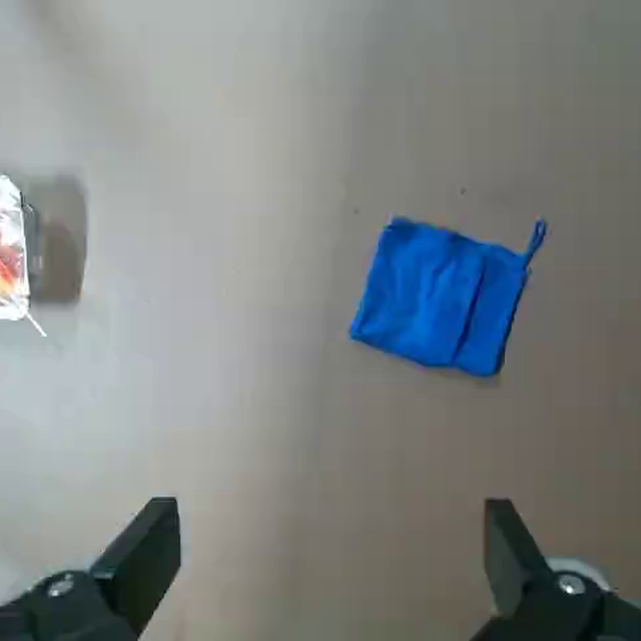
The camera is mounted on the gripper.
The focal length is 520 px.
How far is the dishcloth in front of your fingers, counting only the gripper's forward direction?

It's 43.5 cm.

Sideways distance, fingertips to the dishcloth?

Just about 9.6 cm to the right.

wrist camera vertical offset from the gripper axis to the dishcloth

You need 3.6 cm up.

